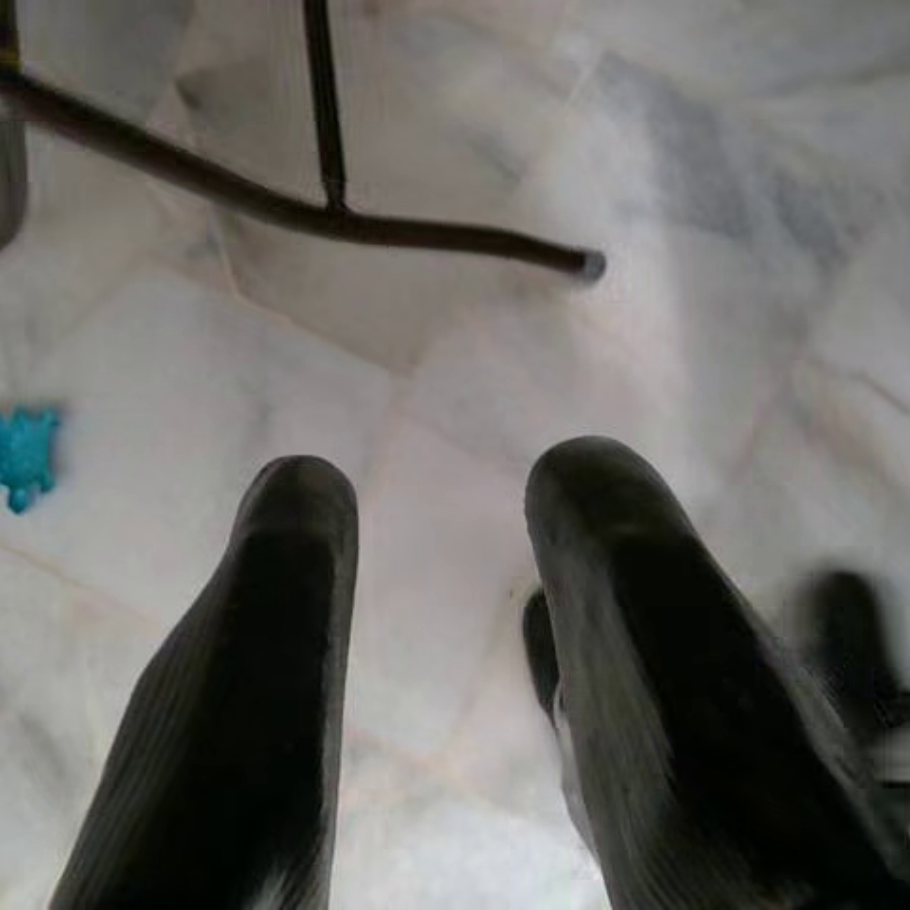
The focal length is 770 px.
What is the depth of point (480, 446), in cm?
66.2
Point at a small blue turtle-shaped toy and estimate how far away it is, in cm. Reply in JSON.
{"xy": [23, 436], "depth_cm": 67.5}
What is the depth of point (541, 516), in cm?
10.1
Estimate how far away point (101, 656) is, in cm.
67.5
